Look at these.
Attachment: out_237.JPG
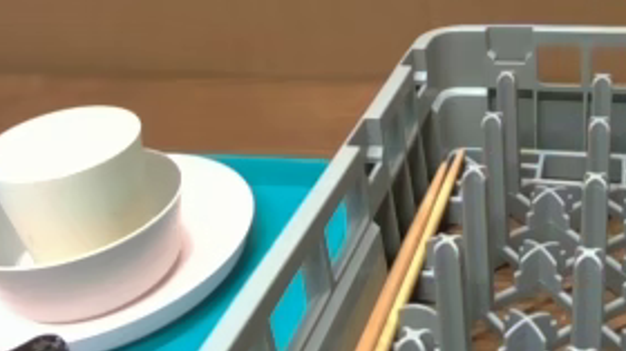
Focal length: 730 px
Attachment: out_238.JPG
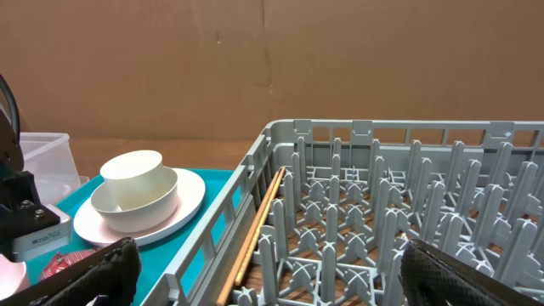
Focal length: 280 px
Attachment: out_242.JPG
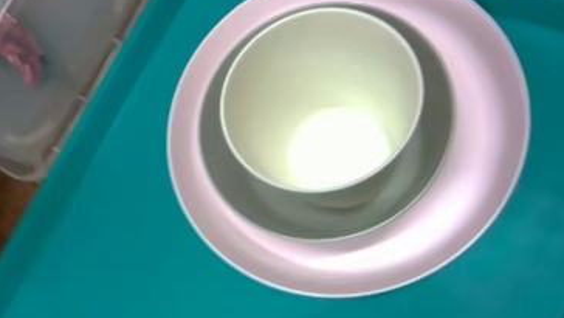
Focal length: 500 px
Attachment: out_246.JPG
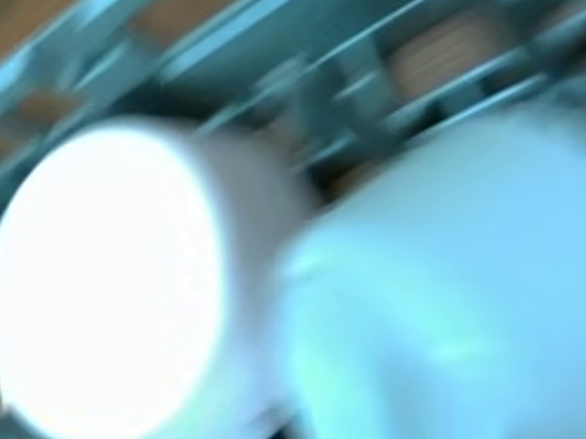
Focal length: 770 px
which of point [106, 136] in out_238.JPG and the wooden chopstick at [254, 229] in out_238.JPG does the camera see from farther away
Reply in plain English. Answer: Point [106, 136] in out_238.JPG, I'd say.
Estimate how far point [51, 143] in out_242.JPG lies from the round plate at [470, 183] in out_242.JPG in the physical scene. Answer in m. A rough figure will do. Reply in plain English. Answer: It comes to 0.27 meters.
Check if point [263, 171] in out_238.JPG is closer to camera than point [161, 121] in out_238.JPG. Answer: yes
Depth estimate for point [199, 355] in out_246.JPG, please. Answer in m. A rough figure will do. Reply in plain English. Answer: Estimated at 0.20 meters.
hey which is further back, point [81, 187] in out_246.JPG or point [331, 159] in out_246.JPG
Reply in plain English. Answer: It would be point [331, 159] in out_246.JPG.
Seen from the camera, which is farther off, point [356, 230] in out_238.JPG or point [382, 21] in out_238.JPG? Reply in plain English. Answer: Point [382, 21] in out_238.JPG, it's more distant.
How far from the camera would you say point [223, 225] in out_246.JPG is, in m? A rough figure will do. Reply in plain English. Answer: Depth: 0.21 meters.
